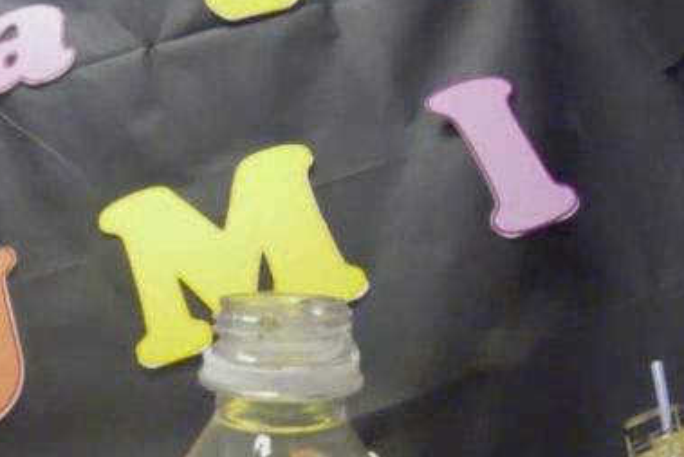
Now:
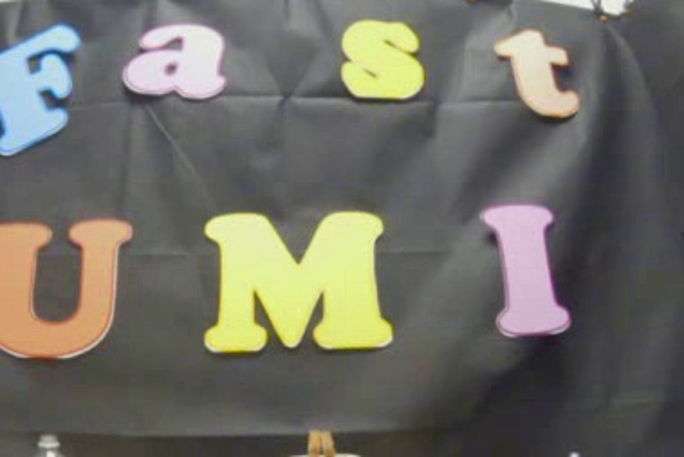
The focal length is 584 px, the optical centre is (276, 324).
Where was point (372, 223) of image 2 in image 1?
[298, 153]
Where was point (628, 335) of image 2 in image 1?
[650, 199]
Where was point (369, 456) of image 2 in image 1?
[381, 441]
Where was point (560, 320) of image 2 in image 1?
[566, 201]
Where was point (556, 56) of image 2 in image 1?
out of view
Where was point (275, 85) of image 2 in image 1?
[132, 39]
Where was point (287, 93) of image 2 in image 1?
[149, 42]
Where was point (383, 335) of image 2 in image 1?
[355, 283]
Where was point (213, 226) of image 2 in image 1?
[108, 217]
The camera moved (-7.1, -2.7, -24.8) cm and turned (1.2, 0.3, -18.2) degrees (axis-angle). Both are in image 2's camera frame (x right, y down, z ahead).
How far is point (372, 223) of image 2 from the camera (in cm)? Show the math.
In image 1: (298, 153)
Lens distortion: too large to triangulate
Estimated depth ≈ 105.8 cm
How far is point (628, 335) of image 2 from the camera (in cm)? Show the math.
In image 1: (650, 199)
Lens distortion: too large to triangulate
Estimated depth ≈ 101.3 cm
